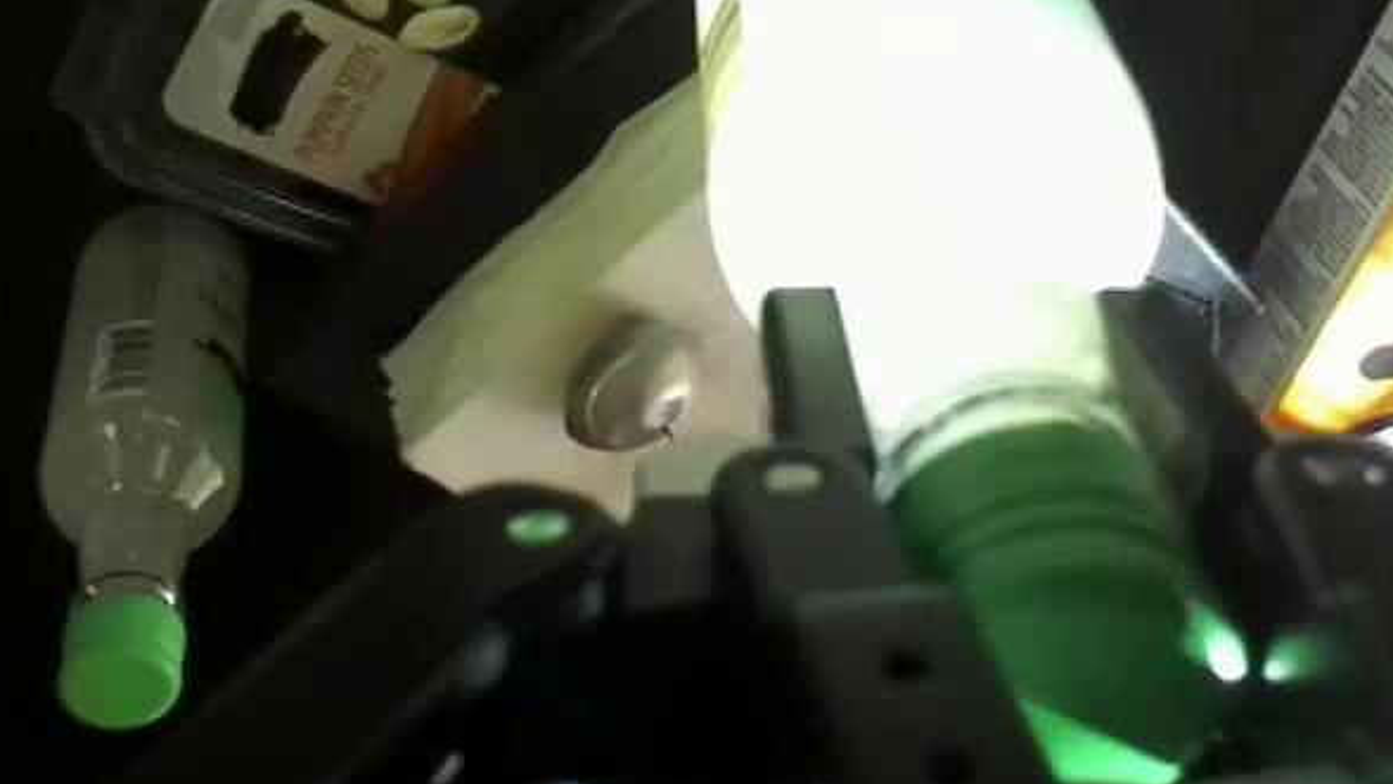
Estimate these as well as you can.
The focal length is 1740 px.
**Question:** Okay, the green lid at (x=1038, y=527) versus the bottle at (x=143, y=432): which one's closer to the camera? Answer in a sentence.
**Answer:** Of the green lid at (x=1038, y=527) and the bottle at (x=143, y=432), the shallower in depth is the green lid.

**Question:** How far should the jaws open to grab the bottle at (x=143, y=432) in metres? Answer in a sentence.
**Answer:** The bottle at (x=143, y=432) has a width of 0.048 m.

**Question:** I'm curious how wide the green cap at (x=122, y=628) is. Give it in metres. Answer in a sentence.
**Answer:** The real width of the green cap at (x=122, y=628) is roughly 0.025 m.

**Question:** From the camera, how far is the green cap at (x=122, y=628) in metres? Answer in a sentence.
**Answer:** The image puts the green cap at (x=122, y=628) at a depth of 0.385 m.

